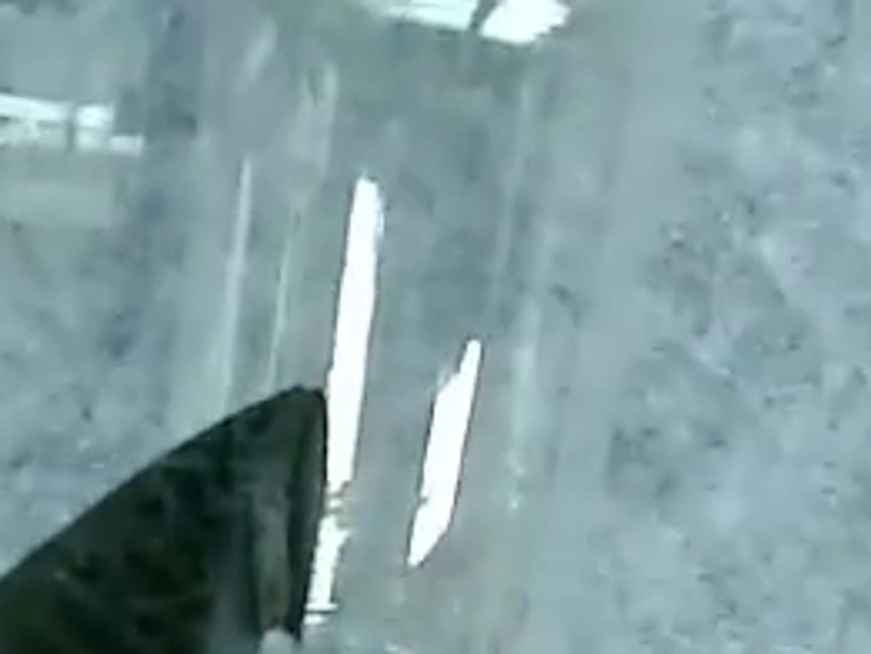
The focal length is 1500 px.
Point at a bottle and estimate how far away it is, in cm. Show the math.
Location: (442, 28)
Opposite edges: (189, 253), (623, 307)
Size in pixels = √((623 − 189)² + (307 − 253)²) = 437 px
True size ≈ 4.7 cm
Distance = focal length × true size / size in pixels = 1500 × 4.7 / 437 = 16.1 cm
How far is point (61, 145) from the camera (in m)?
0.155
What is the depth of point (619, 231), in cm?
16.0
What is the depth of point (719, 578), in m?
0.173
